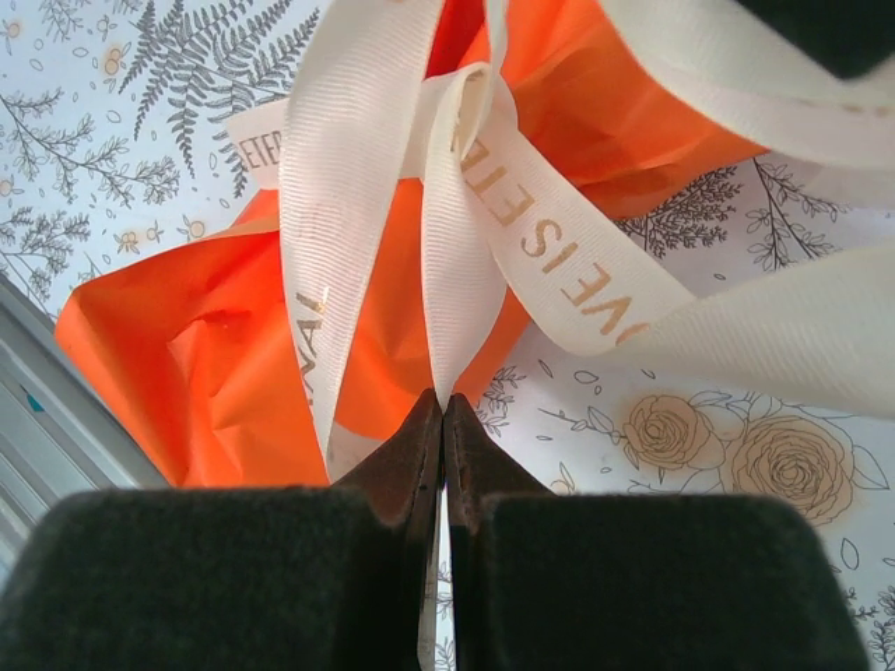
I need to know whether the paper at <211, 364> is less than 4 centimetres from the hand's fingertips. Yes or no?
no

